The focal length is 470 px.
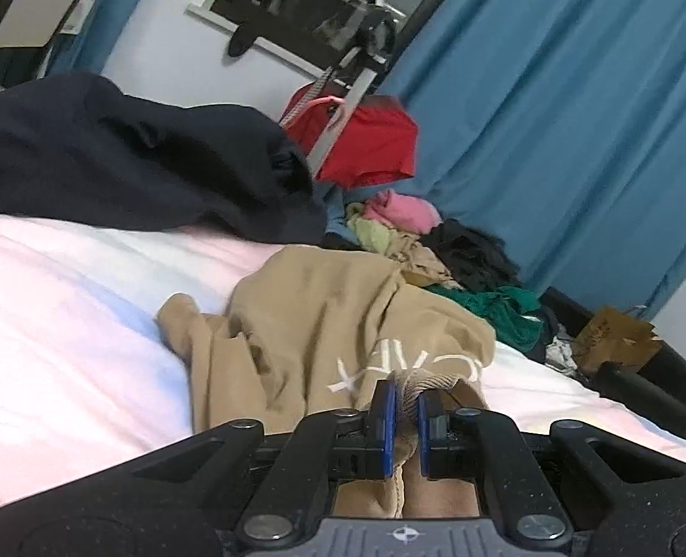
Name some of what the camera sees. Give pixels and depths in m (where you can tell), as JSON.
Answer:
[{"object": "pastel bedsheet", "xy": [40, 320], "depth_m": 0.259}, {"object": "tan garment", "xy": [328, 339]}, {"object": "blue curtain", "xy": [577, 95], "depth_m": 1.492}, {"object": "tripod", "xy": [331, 136], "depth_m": 1.072}]

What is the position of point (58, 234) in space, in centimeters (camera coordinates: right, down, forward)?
(-23.8, -3.6, 33.5)

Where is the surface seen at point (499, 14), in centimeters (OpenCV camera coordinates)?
(51.2, -91.9, 136.2)

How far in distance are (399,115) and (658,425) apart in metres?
1.28

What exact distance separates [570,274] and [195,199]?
1.76 metres

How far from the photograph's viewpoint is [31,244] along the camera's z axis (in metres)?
0.31

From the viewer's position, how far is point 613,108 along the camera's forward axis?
4.983ft

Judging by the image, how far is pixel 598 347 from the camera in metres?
1.60

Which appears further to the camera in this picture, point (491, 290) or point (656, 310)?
point (656, 310)

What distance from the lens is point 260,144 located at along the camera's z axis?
476mm

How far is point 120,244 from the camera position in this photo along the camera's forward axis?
378 mm

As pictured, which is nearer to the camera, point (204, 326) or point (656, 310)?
point (204, 326)

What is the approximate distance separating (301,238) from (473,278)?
92.6 cm

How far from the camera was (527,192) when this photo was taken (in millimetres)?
1651

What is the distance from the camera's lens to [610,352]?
5.214ft

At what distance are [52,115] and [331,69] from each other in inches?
34.14

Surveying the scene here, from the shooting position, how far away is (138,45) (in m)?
1.47
